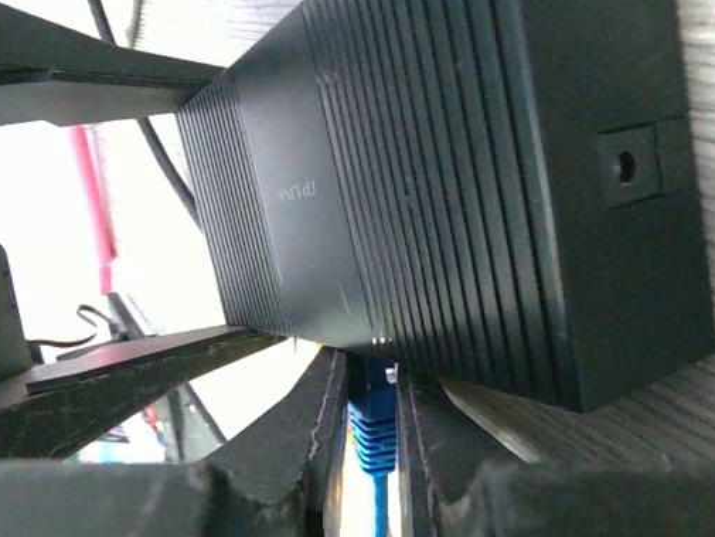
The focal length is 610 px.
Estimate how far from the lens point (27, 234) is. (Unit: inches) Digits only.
28.6
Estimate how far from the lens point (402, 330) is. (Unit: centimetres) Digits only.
10.6
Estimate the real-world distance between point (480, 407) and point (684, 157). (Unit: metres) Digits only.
0.074
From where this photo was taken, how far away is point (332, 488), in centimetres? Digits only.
9.1
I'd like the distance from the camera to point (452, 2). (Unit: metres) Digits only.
0.075
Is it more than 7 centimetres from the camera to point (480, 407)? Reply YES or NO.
YES
